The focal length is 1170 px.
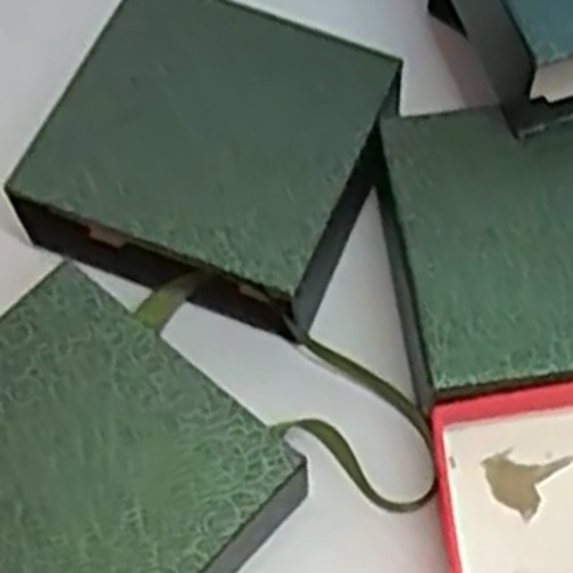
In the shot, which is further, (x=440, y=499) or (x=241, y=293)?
(x=241, y=293)

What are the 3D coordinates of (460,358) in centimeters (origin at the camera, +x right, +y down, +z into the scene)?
(4.9, 2.0, 32.8)

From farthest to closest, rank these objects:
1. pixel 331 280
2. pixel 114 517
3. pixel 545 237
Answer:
pixel 331 280
pixel 545 237
pixel 114 517

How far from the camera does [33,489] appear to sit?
31.6cm

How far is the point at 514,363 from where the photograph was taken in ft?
1.072

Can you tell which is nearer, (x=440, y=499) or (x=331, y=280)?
(x=440, y=499)

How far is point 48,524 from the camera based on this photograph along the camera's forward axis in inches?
12.28

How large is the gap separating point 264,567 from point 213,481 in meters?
0.040

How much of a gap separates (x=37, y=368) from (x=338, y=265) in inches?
4.20

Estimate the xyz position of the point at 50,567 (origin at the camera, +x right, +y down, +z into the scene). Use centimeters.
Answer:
(-6.0, 7.2, 30.7)

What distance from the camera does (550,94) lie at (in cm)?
36.3

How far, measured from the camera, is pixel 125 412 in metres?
0.325

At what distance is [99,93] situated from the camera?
374 mm

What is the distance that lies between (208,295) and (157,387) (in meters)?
0.057

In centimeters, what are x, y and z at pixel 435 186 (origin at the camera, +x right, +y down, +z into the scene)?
(4.5, -3.0, 35.3)

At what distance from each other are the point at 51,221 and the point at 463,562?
16.3cm

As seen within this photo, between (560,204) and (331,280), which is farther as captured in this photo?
(331,280)

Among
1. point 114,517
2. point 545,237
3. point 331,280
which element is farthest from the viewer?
point 331,280

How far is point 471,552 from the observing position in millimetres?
332

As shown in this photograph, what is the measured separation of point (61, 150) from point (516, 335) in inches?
5.77

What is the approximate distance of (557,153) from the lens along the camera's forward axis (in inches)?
14.02

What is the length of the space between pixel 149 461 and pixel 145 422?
1.1cm

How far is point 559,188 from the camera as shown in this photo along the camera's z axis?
0.349 metres
